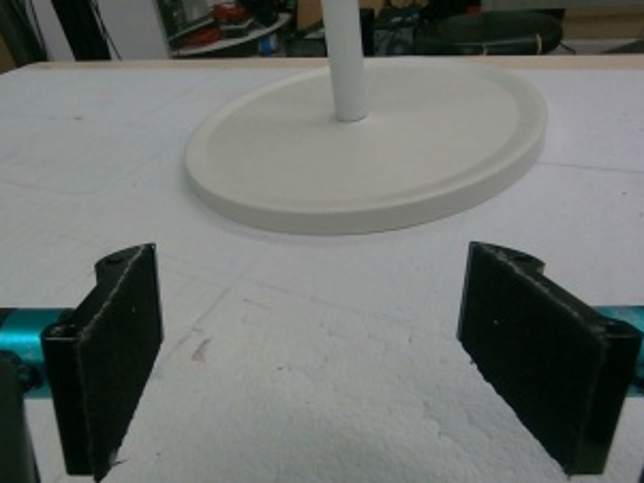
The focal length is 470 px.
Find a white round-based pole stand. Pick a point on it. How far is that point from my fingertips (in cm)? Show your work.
Where the fingertips would meet: at (299, 283), depth ≈ 11.2 cm
White round-based pole stand: at (304, 167), depth ≈ 23.8 cm
Forward = object depth - fingertip depth = 23.8 - 11.2 = 12.6 cm
Right of the fingertips ≈ 1.3 cm
Down from the fingertips ≈ -5.2 cm
Total distance = √(forward² + right² + down²) = √(12.6² + 1.3² + (-5.2)²) = 13.7 cm
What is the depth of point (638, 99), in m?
0.25
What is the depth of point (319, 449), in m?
0.13
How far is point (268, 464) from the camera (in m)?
0.13
